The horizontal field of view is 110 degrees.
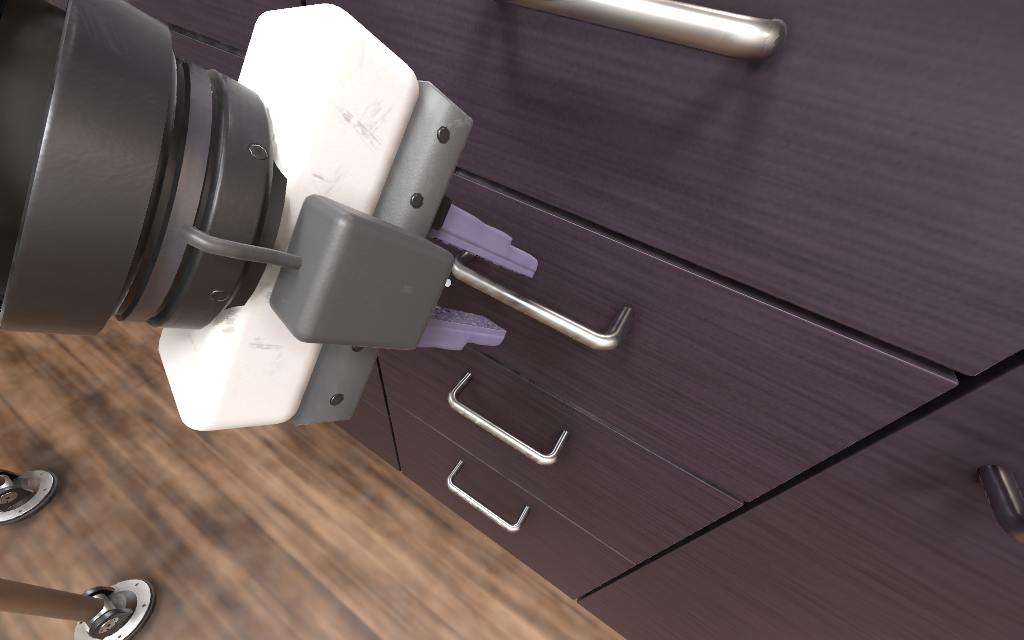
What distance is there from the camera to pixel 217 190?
0.071 m

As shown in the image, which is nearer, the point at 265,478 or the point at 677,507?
the point at 677,507

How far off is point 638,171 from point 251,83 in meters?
0.152

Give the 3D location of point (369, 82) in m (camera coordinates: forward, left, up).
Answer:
(0.087, 0.034, 0.057)

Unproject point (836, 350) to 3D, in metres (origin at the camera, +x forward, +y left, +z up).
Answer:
(0.174, -0.157, -0.015)

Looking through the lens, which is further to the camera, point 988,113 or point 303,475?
point 303,475

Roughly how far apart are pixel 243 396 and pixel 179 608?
868mm

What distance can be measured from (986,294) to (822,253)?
0.053 m

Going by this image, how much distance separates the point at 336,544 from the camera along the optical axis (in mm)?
716

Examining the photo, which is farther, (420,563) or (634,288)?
(420,563)

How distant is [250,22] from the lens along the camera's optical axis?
0.247m

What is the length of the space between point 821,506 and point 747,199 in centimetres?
21.1

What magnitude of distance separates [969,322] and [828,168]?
8.4cm

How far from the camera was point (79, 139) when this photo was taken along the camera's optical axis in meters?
0.054

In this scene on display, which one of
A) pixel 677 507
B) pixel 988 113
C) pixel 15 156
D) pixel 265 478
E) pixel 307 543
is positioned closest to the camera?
pixel 15 156

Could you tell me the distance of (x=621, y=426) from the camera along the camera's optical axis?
0.289 meters

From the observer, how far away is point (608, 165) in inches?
7.06

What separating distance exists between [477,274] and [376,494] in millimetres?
751

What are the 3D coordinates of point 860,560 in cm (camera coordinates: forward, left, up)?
(24.1, -23.3, -16.1)

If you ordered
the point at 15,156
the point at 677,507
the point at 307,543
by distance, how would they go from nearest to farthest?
the point at 15,156 < the point at 677,507 < the point at 307,543

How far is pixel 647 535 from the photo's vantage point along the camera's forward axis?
36.5cm

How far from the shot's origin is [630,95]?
0.517 ft

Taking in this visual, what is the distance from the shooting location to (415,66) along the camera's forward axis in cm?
20.2
